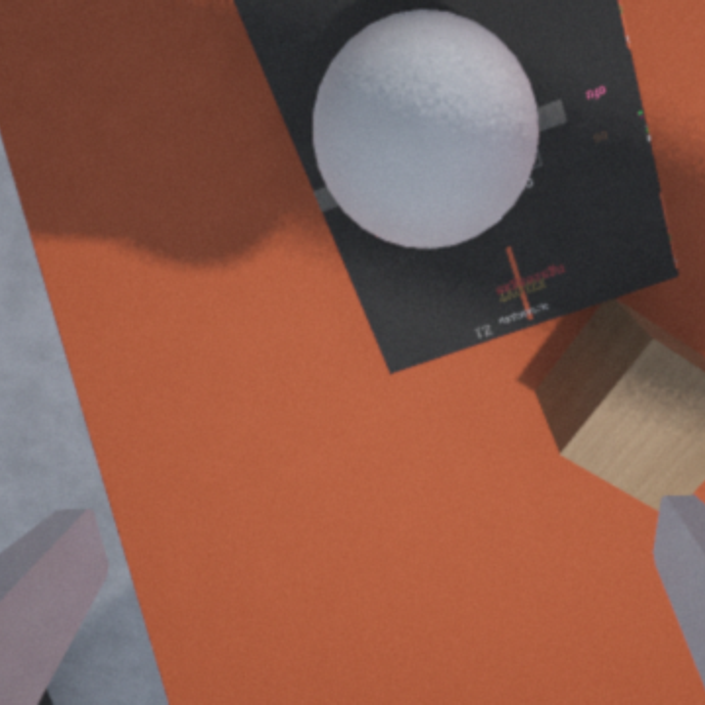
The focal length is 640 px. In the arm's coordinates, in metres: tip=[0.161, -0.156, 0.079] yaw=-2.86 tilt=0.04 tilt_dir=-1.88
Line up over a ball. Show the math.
Ball: at (425, 128)
Where the gripper would land: (398, 294)
Gap right in the image ≈ 0.011 m
Gap up in the image ≈ 0.063 m
Image right, in the arm's axes = (cos(yaw), sin(yaw)) = (cos(-2.86), sin(-2.86)) = (-0.961, -0.278)
Image up, in the arm's axes = (-sin(yaw), cos(yaw)) = (0.278, -0.961)
Move = gap right × image right + gap up × image up = 0.011 × (-0.961, -0.278) + 0.063 × (0.278, -0.961) = (0.007, -0.064) m
New position = tip + move = (0.161, -0.156) + (0.007, -0.064) = (0.168, -0.220) m
Length of the move = √(0.007² + (-0.064)²) = 0.064 m
Already lined up (within 0.02 m)? 0.064 ≥ 0.02, so no
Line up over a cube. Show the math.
Cube: at (643, 406)
Where the gripper would land: (398, 294)
Gap right in the image ≈ 0.085 m
Gap up in the image ≈ -0.031 m
Image right, in the arm's axes = (cos(yaw), sin(yaw)) = (cos(-2.86), sin(-2.86)) = (-0.961, -0.278)
Image up, in the arm's axes = (-sin(yaw), cos(yaw)) = (0.278, -0.961)
Move = gap right × image right + gap up × image up = 0.085 × (-0.961, -0.278) + (-0.031) × (0.278, -0.961) = (-0.090, 0.006) m
New position = tip + move = (0.161, -0.156) + (-0.090, 0.006) = (0.071, -0.150) m
Length of the move = √((-0.090)² + 0.006²) = 0.090 m
Already lined up (within 0.02 m)? 0.090 ≥ 0.02, so no
